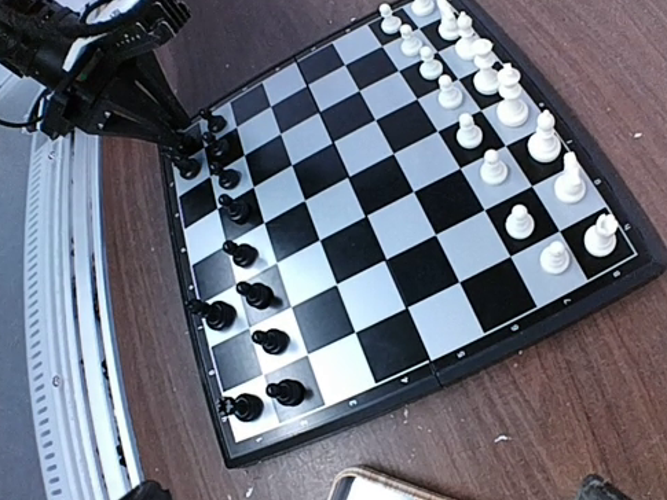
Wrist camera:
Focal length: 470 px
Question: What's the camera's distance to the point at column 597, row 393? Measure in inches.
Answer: About 8.4 inches.

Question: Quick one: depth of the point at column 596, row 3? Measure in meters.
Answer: That's 0.292 meters.

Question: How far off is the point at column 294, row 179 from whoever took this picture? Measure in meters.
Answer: About 0.312 meters.

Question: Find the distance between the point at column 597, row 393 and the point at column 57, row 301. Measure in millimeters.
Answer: Just about 443 millimeters.

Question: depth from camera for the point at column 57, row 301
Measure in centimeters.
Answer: 39.2 centimeters from the camera.

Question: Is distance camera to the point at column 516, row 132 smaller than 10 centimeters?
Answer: no

